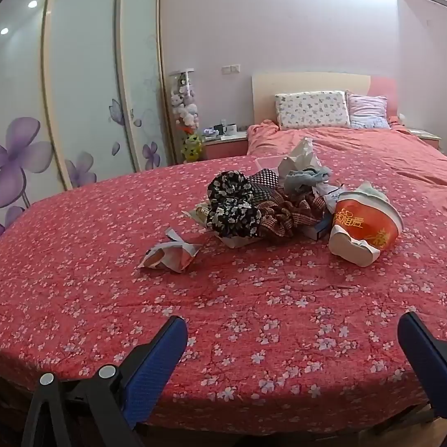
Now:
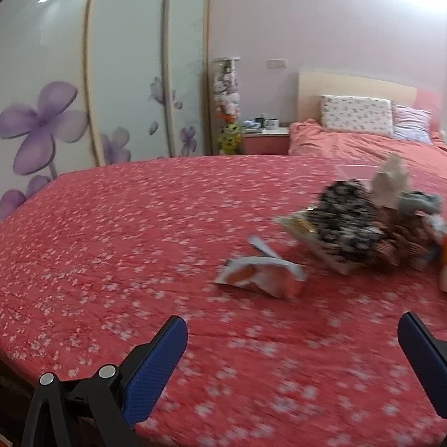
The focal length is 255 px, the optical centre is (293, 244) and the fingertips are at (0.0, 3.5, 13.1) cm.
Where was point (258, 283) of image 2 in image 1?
[165, 262]
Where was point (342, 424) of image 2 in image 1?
[213, 368]
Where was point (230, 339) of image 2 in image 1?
[143, 306]
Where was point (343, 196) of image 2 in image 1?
[227, 183]
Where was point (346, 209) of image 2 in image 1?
[228, 193]
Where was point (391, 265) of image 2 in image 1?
[277, 236]
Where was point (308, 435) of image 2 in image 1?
[185, 375]
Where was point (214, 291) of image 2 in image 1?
[138, 274]
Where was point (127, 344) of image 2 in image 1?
[76, 319]
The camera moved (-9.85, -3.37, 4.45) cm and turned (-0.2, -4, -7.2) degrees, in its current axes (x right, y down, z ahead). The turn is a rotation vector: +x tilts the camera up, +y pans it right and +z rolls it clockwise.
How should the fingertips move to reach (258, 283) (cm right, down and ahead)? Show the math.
Same point in image 1: (165, 262)
Lens distortion: too large to triangulate
Depth by eye ≈ 23.7 cm
Right of the camera = (x − centre x) × depth / focal length = (258 − 293) × 23.7 / 255 = -3.3 cm
Down from the camera = (y − centre y) × depth / focal length = (283 − 244) × 23.7 / 255 = 3.6 cm
Offset = (right, down, depth) − fingertips = (-3.3, 3.6, 23.7) − (0.0, 3.5, 13.1) = (-3.3, 0.1, 10.6) cm
If I closed now, would that point be between the fingertips? no
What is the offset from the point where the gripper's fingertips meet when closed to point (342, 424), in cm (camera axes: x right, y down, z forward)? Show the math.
Same point in image 1: (213, 368)
Lens distortion: too large to triangulate
Depth by eye ≈ 14.1 cm
Right of the camera ≈ 3.4 cm
Down from the camera ≈ 12.3 cm
Offset = (right, down, depth) − fingertips = (3.4, 12.3, 14.1) − (0.0, 3.5, 13.1) = (3.4, 8.8, 1.0) cm
If I closed now, would that point be between the fingertips? no
